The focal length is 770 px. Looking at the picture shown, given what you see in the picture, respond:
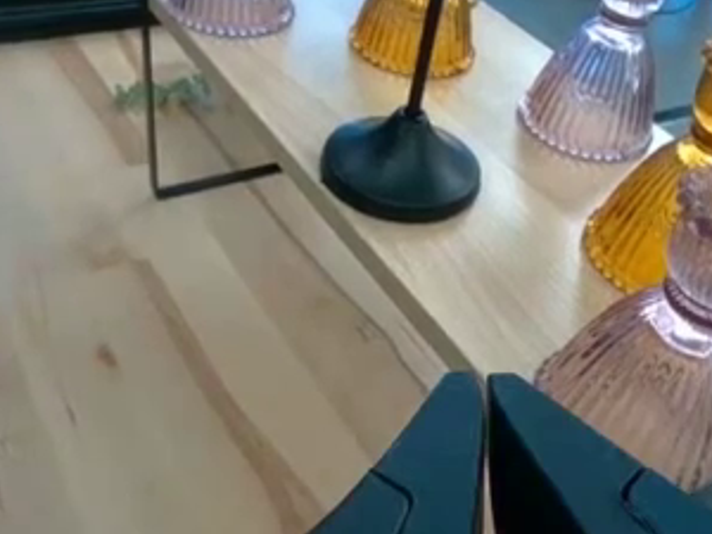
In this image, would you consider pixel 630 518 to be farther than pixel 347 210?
No

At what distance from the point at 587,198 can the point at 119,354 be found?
10.33 inches

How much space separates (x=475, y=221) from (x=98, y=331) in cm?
23.8

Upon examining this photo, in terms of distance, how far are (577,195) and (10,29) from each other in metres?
0.538

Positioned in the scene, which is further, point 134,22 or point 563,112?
point 134,22

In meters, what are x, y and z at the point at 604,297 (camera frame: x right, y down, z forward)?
(0.095, 0.012, 0.287)

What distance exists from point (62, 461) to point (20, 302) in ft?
0.381

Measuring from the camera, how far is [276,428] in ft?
1.334

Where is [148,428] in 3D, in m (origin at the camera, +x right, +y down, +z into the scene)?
(-0.104, 0.082, 0.399)

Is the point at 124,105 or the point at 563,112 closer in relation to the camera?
the point at 563,112

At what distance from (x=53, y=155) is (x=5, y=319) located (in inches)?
6.41

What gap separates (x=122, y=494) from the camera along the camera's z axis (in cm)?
37.0

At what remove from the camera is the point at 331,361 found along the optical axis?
0.445 metres

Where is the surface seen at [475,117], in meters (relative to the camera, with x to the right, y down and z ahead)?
(0.060, -0.074, 0.379)

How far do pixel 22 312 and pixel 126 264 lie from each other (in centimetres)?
6.7

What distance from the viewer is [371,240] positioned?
0.979 feet

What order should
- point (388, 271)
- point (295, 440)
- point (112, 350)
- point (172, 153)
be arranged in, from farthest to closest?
1. point (172, 153)
2. point (112, 350)
3. point (295, 440)
4. point (388, 271)

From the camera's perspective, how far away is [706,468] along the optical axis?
209mm

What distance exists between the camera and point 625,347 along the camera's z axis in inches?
8.40

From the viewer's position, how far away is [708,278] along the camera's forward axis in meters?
0.185

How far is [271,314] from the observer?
1.542 ft

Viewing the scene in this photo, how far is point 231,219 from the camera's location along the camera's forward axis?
53.3 centimetres

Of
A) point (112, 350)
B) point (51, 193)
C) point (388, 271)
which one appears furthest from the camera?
point (51, 193)
